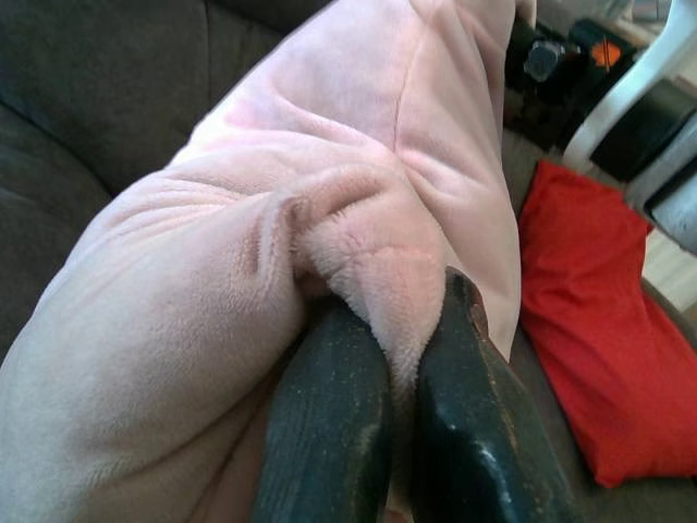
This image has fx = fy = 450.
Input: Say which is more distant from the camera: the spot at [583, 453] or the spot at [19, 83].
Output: The spot at [583, 453].
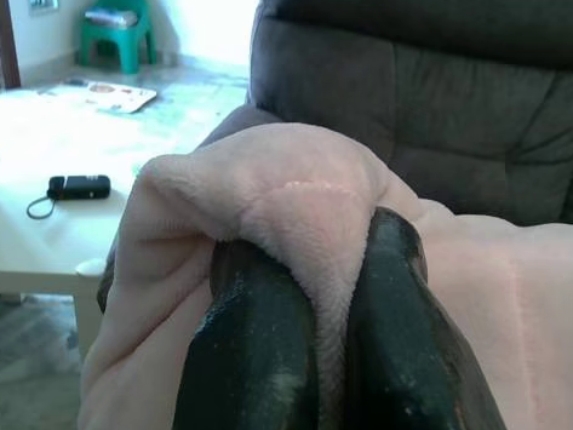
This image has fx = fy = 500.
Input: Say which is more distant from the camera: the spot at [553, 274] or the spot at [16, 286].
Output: The spot at [16, 286].
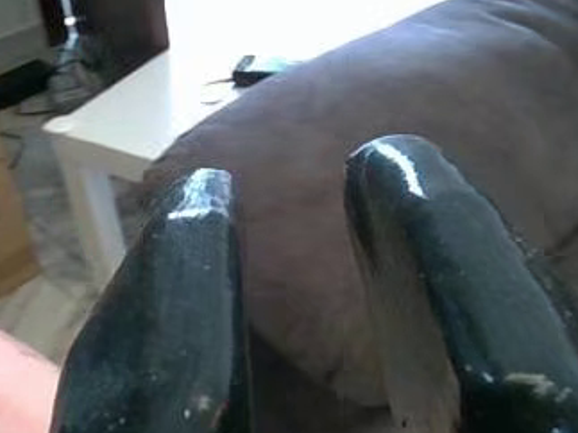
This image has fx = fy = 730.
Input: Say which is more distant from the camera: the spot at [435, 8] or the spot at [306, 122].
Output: The spot at [435, 8].
